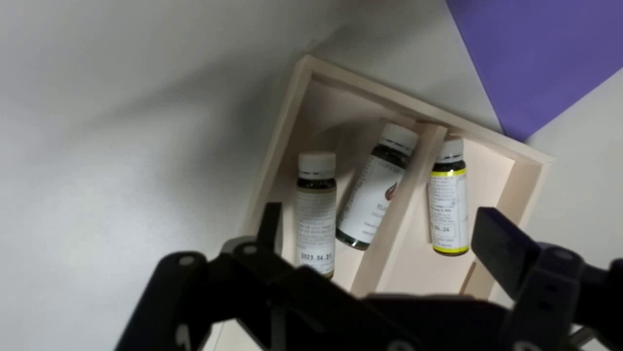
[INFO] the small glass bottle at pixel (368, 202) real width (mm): 22
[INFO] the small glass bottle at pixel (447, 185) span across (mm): 23
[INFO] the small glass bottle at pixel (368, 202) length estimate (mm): 77
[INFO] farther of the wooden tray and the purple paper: purple paper
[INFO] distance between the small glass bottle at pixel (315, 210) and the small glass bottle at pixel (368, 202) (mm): 32
